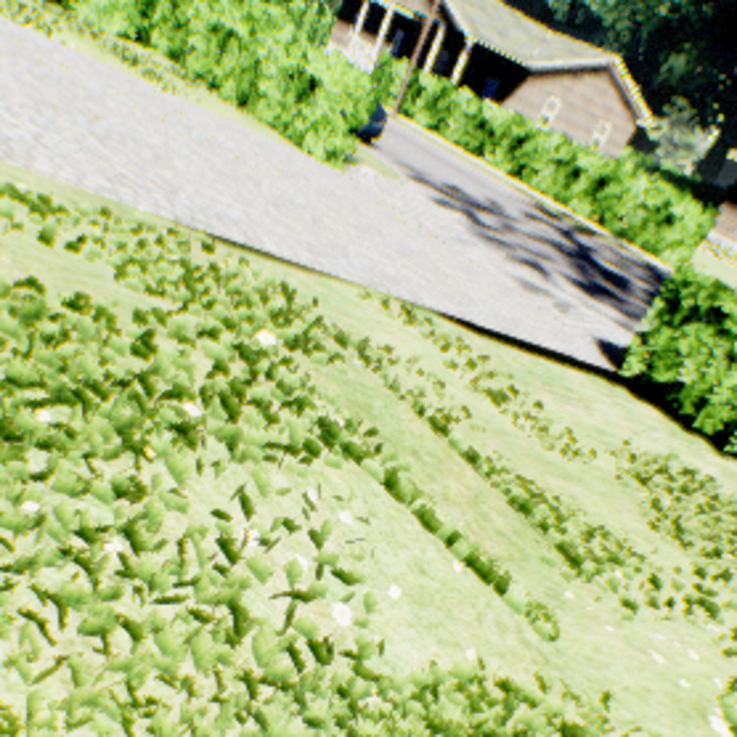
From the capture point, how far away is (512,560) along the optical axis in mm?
4971

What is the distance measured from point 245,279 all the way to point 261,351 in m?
2.41

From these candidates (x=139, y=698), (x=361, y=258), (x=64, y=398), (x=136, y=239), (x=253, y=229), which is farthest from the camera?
(x=361, y=258)

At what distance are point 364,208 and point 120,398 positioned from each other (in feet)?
46.0

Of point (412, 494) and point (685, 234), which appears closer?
point (412, 494)

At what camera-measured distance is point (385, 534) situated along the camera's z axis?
3717 mm

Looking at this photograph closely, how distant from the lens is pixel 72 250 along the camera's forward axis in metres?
5.05

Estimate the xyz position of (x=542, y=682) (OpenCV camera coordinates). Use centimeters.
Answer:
(80, 144, 371)

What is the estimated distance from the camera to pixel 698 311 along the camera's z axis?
12.8 m

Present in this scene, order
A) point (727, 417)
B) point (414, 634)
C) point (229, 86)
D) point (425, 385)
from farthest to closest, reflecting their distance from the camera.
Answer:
point (229, 86), point (727, 417), point (425, 385), point (414, 634)

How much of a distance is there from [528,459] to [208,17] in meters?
20.7

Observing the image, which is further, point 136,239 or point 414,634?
point 136,239

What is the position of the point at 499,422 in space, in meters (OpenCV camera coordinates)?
(1.20, 0.55, 7.97)

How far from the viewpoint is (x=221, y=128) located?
17116mm

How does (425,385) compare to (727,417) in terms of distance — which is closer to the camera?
(425,385)

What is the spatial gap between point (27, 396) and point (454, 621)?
2007 mm

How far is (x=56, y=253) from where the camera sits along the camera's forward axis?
4.94 metres

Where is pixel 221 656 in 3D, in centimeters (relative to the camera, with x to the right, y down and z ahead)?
(-49, 95, 266)

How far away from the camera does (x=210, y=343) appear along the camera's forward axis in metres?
4.50

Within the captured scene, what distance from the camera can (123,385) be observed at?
3.30 metres

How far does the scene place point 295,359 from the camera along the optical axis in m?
5.16

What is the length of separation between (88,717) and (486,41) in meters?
50.1

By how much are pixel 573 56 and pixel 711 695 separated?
52.7 m
